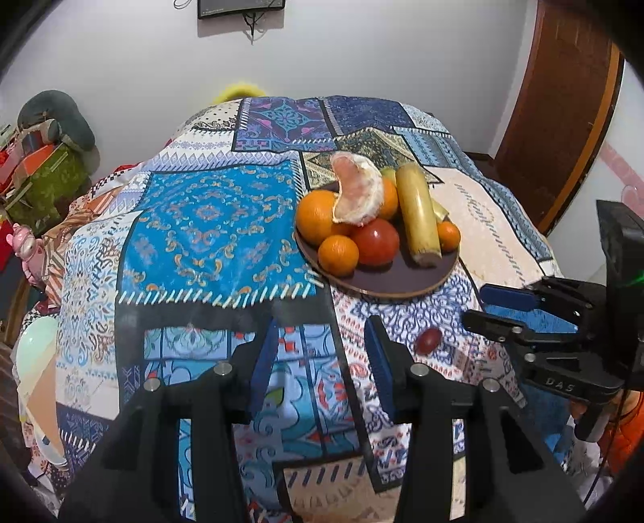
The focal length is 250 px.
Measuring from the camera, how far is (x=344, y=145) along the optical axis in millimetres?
436

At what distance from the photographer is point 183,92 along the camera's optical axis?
877 millimetres

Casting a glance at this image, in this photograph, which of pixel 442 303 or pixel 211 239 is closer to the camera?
pixel 442 303

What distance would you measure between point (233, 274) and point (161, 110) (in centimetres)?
126.0

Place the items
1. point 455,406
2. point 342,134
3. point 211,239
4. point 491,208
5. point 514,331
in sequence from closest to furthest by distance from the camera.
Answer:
1. point 455,406
2. point 514,331
3. point 211,239
4. point 491,208
5. point 342,134

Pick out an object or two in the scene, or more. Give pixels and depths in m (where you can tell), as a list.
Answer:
- patchwork cloth (209, 225): 0.264 m
- red tomato (376, 241): 0.225 m
- small red fruit (428, 341): 0.192 m
- stuffed toy (48, 133)
- dark round plate (403, 278): 0.243 m
- wooden door (564, 101)

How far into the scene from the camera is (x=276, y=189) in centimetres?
32.2

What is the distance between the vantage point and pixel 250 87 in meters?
0.990

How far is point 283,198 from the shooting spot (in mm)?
301

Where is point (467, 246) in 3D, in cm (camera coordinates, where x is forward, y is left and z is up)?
(28.6, -19.0, 1.8)

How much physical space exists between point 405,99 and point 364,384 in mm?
1620

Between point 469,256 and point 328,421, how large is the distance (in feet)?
0.826

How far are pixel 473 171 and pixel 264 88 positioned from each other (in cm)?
109.2

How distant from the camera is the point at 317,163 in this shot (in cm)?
39.7

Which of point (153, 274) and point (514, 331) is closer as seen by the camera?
point (514, 331)

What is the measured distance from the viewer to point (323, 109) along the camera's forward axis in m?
0.524

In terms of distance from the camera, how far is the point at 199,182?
1.042 feet

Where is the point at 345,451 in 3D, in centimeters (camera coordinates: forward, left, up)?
(14.0, -1.7, -14.0)
